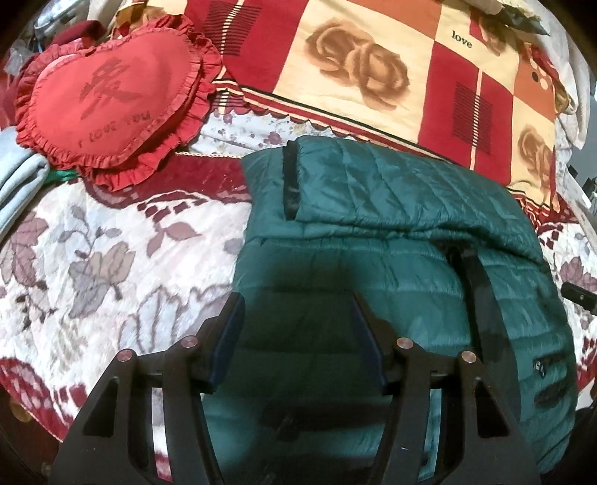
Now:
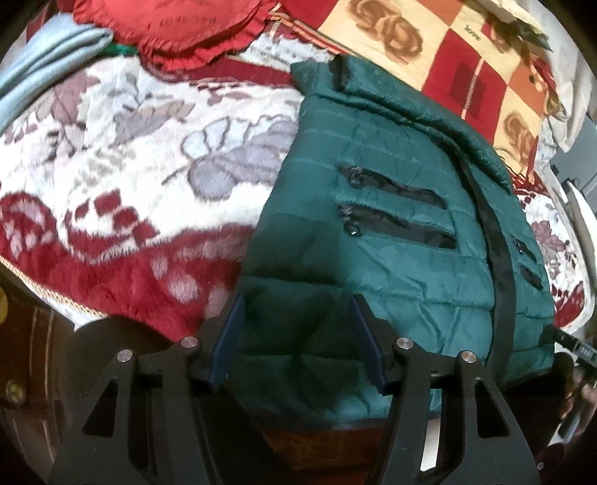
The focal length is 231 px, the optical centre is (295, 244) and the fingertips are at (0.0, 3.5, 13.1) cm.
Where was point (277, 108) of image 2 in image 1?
[213, 264]
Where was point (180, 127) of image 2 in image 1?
[116, 307]
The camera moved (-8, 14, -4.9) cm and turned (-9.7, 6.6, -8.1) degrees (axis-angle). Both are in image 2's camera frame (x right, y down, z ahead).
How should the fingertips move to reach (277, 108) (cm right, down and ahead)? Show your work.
Match in image 1: (213, 264)
Lens distortion: too large to triangulate
Estimated depth ≈ 24.9 cm
Right of the camera ≈ -2.2 cm
Down from the camera ≈ -16.8 cm
Offset = (right, down, depth) - fingertips = (-2.2, -16.8, 24.9) - (0.0, 3.5, 13.1) = (-2.2, -20.3, 11.8) cm
Would closing now pinch that exact spot? no
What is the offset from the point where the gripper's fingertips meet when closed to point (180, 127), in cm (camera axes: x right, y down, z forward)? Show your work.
Match in image 1: (116, 307)
Lens distortion: too large to triangulate
Estimated depth ≈ 21.4 cm
Right of the camera ≈ -13.2 cm
Down from the camera ≈ -13.4 cm
Offset = (right, down, depth) - fingertips = (-13.2, -13.4, 21.4) - (0.0, 3.5, 13.1) = (-13.2, -16.9, 8.3) cm
Would closing now pinch that exact spot? no
